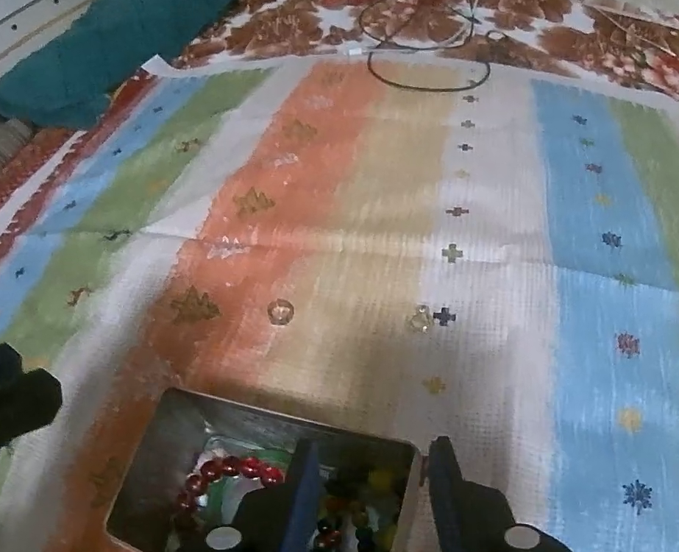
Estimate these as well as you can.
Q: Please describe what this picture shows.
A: A black gripper is over an open metal box holding red and other coloured beads, on a striped cloth with small patterns, two little shiny items and a dark looped cord.
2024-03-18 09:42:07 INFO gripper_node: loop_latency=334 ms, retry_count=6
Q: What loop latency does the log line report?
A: 334 ms
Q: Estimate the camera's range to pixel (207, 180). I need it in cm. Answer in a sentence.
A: Pixel (207, 180) is at a depth of 47.1 cm.
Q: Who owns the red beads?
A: The photo can't tell me who owns the red beads.
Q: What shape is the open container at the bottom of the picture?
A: Roughly rectangular
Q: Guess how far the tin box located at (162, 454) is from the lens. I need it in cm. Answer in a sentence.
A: The tin box located at (162, 454) has a depth from the camera of 22.5 cm.
